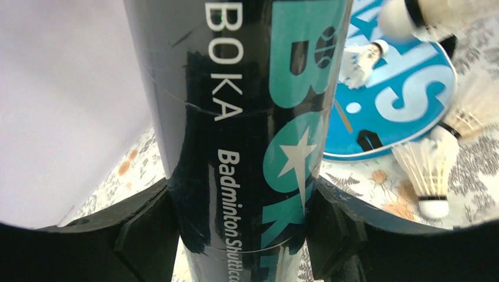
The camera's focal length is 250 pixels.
Which direction, left or right, must x grow across the image so that the white feather shuttlecock at (426, 157) gets a smaller x than the black tube at (239, 76)?
Left.

In pixel coordinates where y counts downward from the top row, which of the white feather shuttlecock at (426, 157) or the black tube at (239, 76) has the larger y value?
The white feather shuttlecock.

Taking image rows numbered from the top, is the row of the black tube at (239, 76) minus the row of the white feather shuttlecock at (426, 157) negative or positive?
Negative.

If I widen the canvas only on the side where the white feather shuttlecock at (426, 157) lies relative to the gripper, do I extend the left or right edge?
Right.

If the true camera distance of the white feather shuttlecock at (426, 157) were mistakenly recorded as the distance of the black tube at (239, 76), would the recorded value for the black tube at (239, 76) be too high or too low?
Too high.

